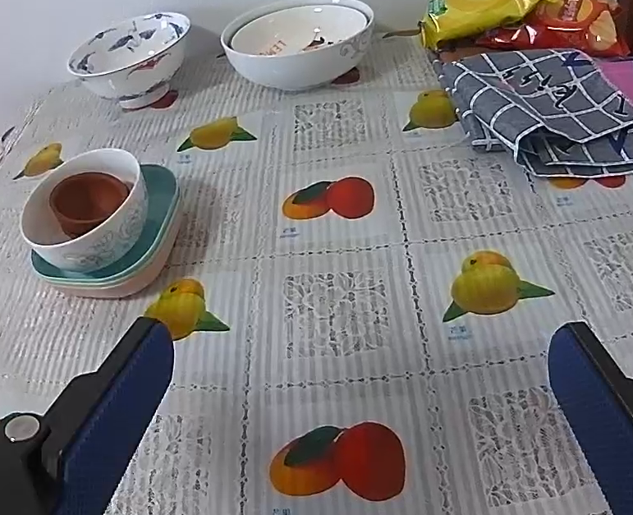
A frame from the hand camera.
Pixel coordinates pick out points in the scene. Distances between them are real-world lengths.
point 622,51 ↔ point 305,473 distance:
56.1 centimeters
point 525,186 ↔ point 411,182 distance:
10.6 centimeters
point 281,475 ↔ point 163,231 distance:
21.7 centimeters
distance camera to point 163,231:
40.8 centimeters
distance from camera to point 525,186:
43.1 centimeters
